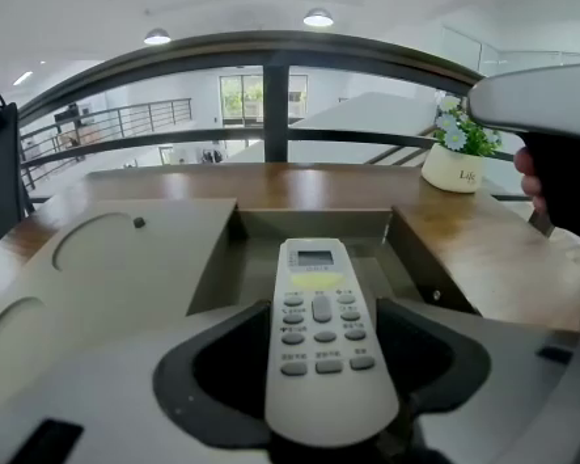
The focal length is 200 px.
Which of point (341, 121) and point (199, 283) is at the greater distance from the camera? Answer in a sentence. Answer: Point (341, 121) is the more distant one.
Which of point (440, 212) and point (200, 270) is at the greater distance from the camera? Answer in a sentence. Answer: Point (440, 212) is the more distant one.
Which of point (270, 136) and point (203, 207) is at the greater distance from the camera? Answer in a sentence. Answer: Point (270, 136) is the more distant one.
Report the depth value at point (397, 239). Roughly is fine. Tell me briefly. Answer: About 185 millimetres.
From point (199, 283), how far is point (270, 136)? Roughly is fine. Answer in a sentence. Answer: The distance is about 438 millimetres.
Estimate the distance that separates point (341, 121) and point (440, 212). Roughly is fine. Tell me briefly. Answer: ~1843 millimetres
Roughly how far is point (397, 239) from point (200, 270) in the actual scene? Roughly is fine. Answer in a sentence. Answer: I'd say 177 millimetres.
